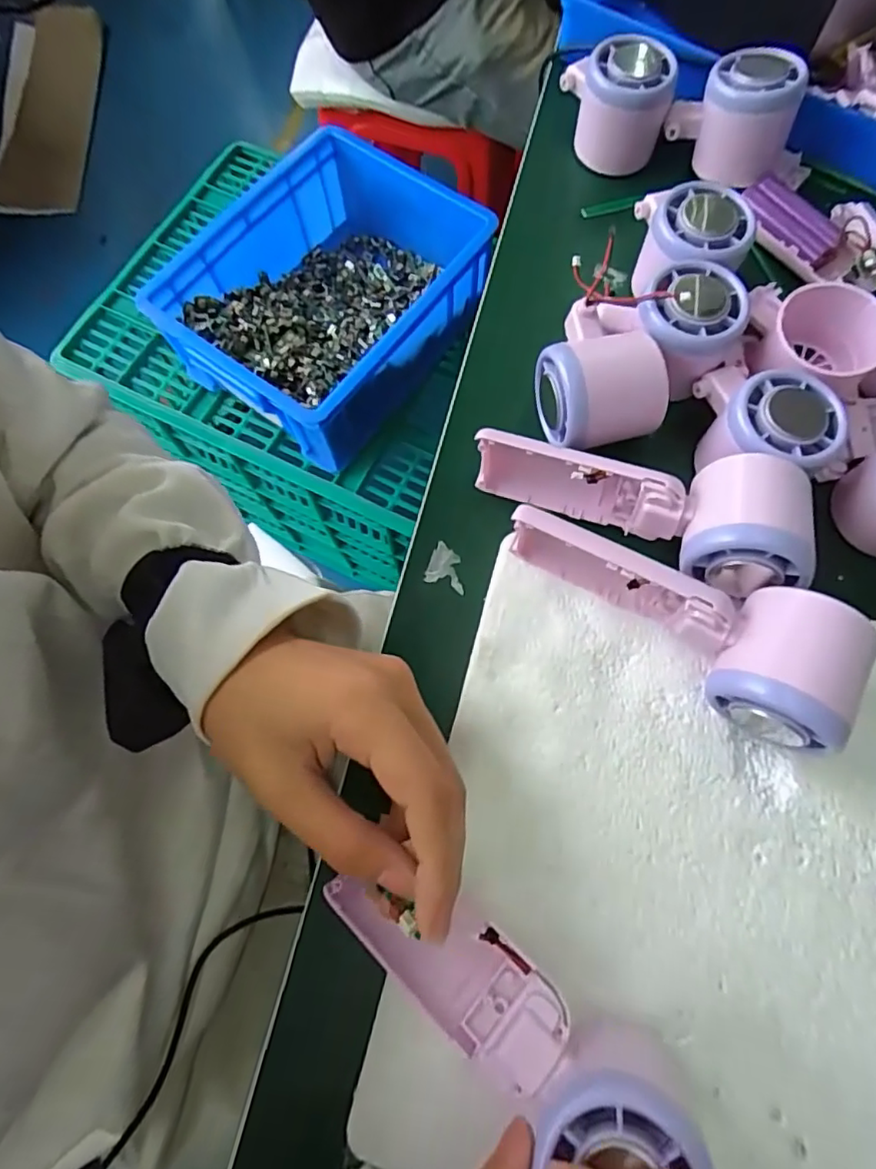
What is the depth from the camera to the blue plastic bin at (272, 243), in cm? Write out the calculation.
Edges: (400, 162), (204, 387)
True size parallel to the image plane: about 36.4 cm
Size in pixels = sqrt((400 - 204)^2 + (387 - 162)^2) = 298 px
Focal length: about 590 px
Depth = focal length * true size / size in pixels = 590 * 36.4 / 298 = 72.1 cm
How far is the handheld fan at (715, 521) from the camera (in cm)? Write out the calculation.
Edges: (475, 486), (814, 517)
True size parallel to the image plane: about 16.9 cm
Size in pixels = sqrt((814 - 475)^2 + (517 - 486)^2) = 340 px
Depth = focal length * true size / size in pixels = 590 * 16.9 / 340 = 29.3 cm
